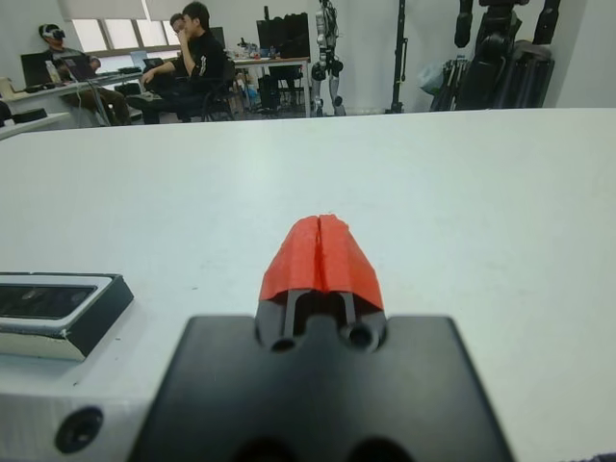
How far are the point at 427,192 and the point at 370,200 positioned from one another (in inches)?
2.44

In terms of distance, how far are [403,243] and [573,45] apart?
2.39 meters

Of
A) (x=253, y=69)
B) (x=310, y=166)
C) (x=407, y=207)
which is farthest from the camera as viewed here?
(x=253, y=69)

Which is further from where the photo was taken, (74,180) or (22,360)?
(74,180)

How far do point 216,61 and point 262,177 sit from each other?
7.476 ft

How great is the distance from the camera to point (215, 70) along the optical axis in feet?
6.95

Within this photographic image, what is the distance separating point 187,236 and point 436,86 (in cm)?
257.4

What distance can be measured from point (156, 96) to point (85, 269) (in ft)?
8.00

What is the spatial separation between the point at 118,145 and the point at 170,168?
219mm

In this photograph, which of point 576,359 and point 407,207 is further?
point 407,207

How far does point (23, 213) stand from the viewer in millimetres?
308

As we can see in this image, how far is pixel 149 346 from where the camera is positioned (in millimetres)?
155

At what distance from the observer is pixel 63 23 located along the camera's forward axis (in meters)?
2.21

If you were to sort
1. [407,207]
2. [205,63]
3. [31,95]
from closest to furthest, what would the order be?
[407,207] < [31,95] < [205,63]

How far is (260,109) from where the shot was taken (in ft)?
10.10

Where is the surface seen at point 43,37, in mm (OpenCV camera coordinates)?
(-2055, -1594, 2042)

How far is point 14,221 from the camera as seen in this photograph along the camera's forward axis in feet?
0.96

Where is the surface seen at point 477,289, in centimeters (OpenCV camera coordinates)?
(9.9, 2.5, 17.7)

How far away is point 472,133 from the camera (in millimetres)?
464

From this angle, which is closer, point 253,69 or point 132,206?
point 132,206

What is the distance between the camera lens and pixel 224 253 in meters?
0.22

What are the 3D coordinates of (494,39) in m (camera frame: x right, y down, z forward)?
(0.808, -0.957, 1.291)

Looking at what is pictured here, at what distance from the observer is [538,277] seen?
0.599 ft
